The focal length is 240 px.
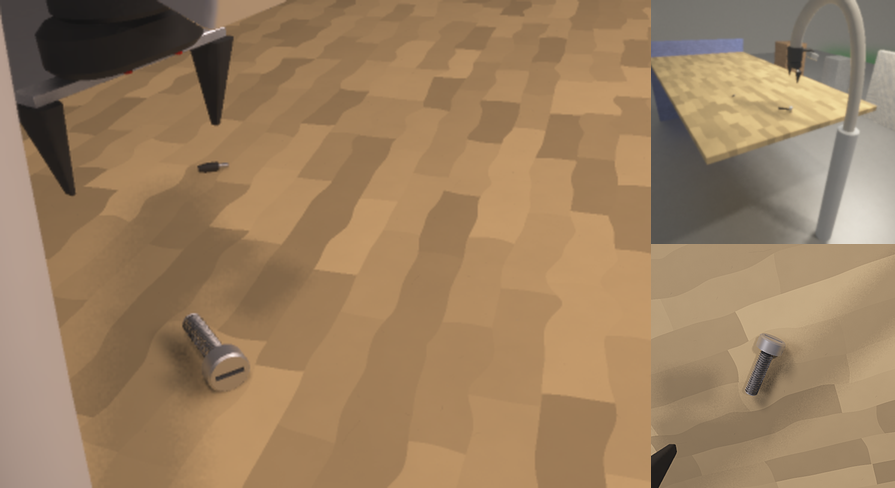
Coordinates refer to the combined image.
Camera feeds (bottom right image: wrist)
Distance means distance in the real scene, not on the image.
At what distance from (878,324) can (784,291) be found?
0.359 ft

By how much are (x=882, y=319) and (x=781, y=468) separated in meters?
0.233

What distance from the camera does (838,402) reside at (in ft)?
0.950

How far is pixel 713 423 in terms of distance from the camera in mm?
316

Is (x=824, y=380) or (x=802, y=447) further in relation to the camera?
(x=802, y=447)

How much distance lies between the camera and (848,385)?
28.1 cm

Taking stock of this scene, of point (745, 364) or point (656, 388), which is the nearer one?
point (745, 364)

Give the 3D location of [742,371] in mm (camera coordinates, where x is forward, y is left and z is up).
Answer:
(289, 37, -6)

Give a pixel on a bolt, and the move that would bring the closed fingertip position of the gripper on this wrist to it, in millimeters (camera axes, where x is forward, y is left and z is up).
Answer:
(764, 361), offset (151, 17, 44)

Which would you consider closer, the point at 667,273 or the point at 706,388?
the point at 667,273

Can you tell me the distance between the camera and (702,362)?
0.291m

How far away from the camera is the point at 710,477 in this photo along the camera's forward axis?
34.5 cm

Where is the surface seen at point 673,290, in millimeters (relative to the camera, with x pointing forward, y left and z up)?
(268, 110, 83)

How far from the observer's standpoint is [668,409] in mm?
316

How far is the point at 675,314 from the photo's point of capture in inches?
10.88

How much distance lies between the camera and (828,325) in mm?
262

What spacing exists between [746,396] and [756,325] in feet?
0.294

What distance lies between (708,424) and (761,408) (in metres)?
0.075
